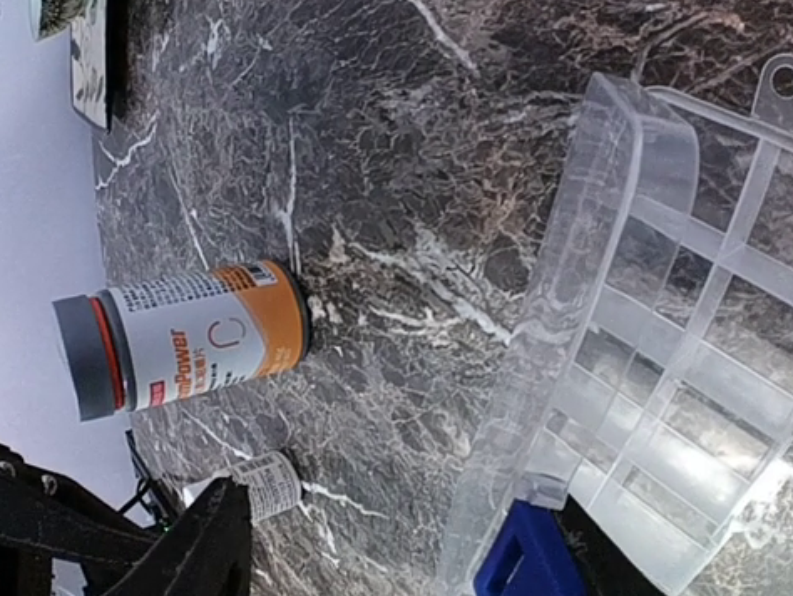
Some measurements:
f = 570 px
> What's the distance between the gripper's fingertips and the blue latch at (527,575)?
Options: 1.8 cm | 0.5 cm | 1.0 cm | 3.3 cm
3.3 cm
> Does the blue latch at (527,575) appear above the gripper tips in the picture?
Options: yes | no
no
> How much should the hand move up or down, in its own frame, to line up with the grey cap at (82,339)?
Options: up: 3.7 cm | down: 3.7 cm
down: 3.7 cm
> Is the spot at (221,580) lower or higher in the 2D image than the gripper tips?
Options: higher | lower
lower
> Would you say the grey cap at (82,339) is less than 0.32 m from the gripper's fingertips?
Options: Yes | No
Yes
